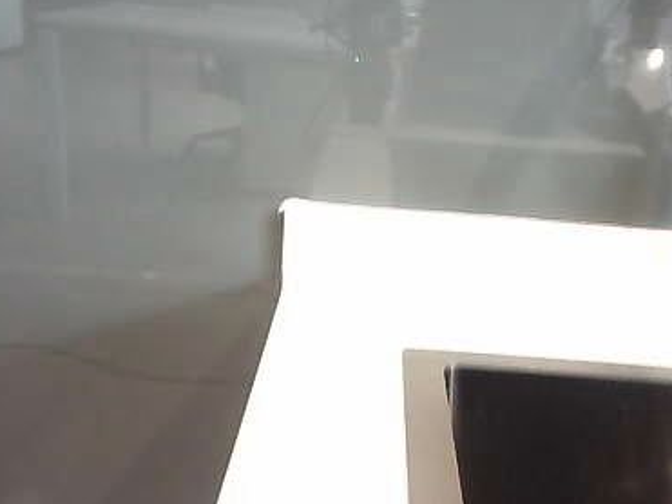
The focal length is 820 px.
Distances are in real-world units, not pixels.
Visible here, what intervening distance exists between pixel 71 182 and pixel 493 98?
0.310 metres

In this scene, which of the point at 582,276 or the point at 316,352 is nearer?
the point at 316,352

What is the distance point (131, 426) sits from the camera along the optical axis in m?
0.671

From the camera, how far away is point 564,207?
60.7cm

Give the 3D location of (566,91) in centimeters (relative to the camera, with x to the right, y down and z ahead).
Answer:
(16.6, -11.6, 58.1)

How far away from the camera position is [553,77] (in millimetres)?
579

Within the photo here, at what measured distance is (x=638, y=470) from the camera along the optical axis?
1.626 ft

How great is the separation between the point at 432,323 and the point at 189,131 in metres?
0.221

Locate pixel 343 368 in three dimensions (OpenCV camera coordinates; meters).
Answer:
(0.004, 0.069, 0.484)

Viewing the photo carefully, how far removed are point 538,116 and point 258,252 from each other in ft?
0.759

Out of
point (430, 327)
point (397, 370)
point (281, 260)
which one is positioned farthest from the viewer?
point (281, 260)

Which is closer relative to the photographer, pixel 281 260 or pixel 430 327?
pixel 430 327

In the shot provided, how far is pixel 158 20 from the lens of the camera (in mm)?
576

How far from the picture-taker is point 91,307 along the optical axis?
64.1 centimetres

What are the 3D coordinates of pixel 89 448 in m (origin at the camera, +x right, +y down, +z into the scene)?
(-0.196, 0.157, 0.678)

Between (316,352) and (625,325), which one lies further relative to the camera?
(625,325)

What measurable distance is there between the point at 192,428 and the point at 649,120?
1.396 feet

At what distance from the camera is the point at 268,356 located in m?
0.494

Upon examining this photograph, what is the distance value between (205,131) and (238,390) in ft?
0.677

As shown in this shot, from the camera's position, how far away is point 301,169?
0.605m

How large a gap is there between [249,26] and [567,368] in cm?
31.4

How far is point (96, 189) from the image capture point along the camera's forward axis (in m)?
0.614

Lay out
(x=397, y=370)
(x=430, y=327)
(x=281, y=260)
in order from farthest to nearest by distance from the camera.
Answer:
(x=281, y=260)
(x=430, y=327)
(x=397, y=370)
